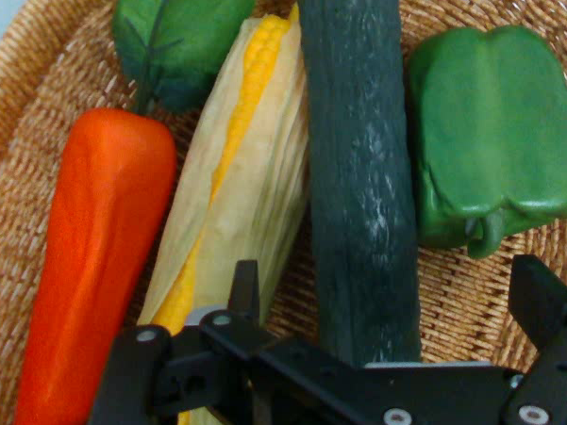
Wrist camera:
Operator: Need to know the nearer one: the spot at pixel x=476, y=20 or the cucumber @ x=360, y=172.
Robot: The cucumber @ x=360, y=172, I think.
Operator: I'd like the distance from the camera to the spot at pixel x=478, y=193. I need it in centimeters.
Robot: About 20.2 centimeters from the camera.
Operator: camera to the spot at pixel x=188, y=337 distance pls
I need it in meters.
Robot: Looks like 0.139 meters.
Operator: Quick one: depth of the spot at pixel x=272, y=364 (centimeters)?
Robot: The depth is 11.2 centimeters.
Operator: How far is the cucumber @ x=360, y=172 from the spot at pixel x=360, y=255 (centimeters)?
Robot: approx 2.8 centimeters
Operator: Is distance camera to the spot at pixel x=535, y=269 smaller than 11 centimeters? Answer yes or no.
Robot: No.
